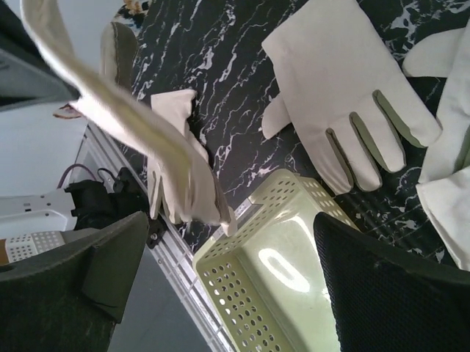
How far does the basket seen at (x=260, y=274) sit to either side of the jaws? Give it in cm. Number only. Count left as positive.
-4.0
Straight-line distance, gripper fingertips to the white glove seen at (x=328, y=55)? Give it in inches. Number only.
12.2
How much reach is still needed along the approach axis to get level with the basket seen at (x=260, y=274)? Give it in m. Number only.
0.093
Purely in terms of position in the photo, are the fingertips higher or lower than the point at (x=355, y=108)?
lower
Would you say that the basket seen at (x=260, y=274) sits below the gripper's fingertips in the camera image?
yes
